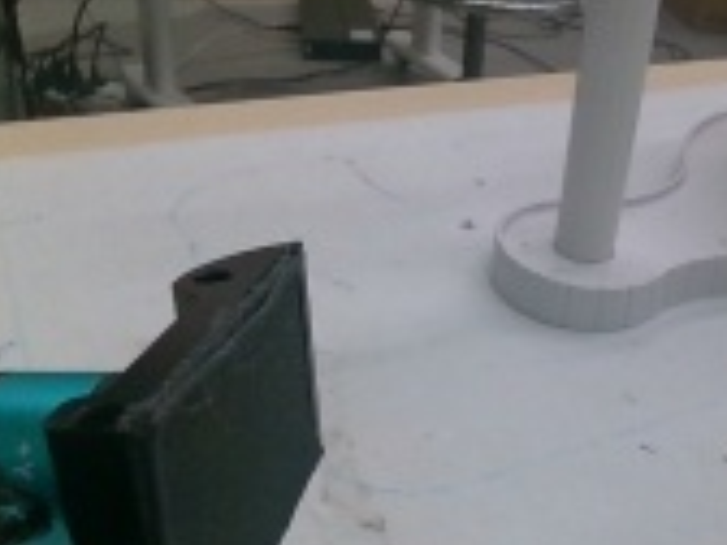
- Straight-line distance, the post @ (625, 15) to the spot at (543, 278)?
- Around 8.2 cm
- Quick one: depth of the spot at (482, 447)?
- Around 24.3 cm
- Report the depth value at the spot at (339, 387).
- Around 26.3 cm
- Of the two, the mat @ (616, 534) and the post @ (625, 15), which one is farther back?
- The post
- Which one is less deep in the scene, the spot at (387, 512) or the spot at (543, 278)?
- The spot at (387, 512)
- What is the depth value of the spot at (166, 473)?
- Around 7.3 cm
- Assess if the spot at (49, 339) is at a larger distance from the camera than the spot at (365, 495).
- Yep
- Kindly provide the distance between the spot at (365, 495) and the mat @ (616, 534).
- Around 6.1 cm
